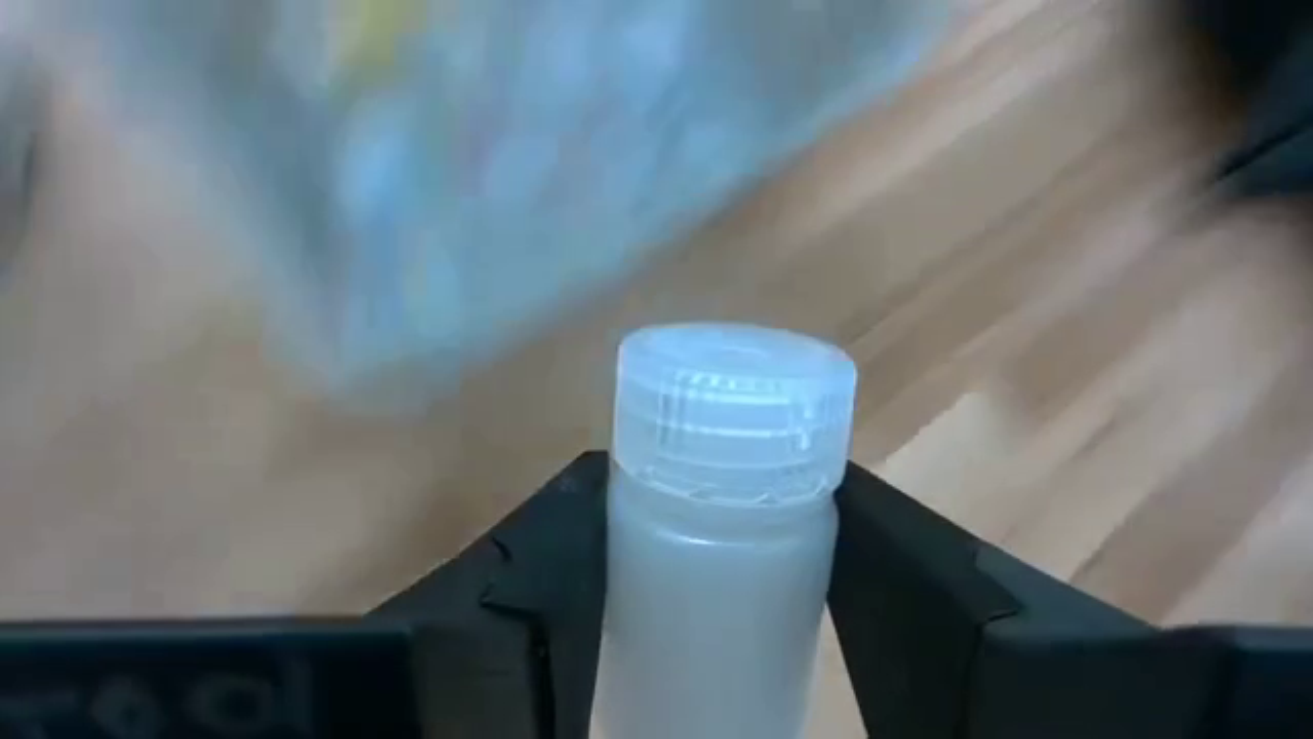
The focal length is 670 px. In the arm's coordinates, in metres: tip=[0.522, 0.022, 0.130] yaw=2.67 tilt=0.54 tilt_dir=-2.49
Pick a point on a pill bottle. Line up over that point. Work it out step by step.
Pill bottle: pixel (729, 516)
Spot straight below the gripper: (723, 491)
Gap right in the picture ≈ -0.008 m
Gap up in the picture ≈ -0.002 m
Picture right, in the arm's axes = (cos(yaw), sin(yaw)) = (cos(2.67), sin(2.67)) = (-0.891, 0.454)
Picture up, in the arm's axes = (-sin(yaw), cos(yaw)) = (-0.454, -0.891)
Move = gap right · picture right + gap up · picture up = -0.008 · (-0.891, 0.454) + (-0.002) · (-0.454, -0.891) = (0.008, -0.002) m
Goal = tip + move = (0.522, 0.022) + (0.008, -0.002) = (0.530, 0.020) m
Distance to move = √(0.008² + (-0.002)²) = 0.008 m
Lined up before moving (within 0.02 m)? 0.008 < 0.02, so yes
